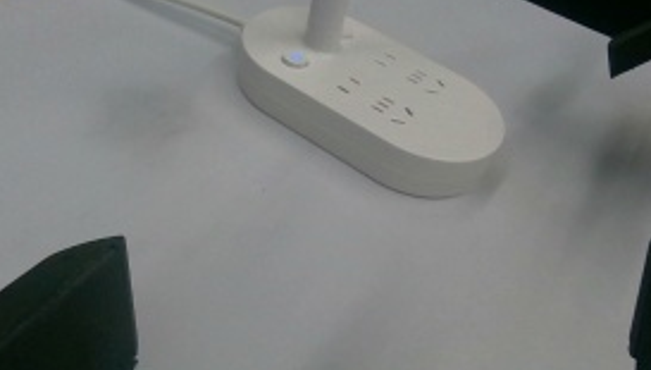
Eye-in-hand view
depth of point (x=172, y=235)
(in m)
Approximately 0.252 metres.

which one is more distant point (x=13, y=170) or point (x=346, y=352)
Point (x=13, y=170).

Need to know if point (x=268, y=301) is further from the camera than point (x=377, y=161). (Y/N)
N.

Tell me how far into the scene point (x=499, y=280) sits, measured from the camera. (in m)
Approximately 0.269 metres.

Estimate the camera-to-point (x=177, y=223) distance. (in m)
Approximately 0.258 metres.

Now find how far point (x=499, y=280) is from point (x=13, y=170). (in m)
Approximately 0.255 metres.

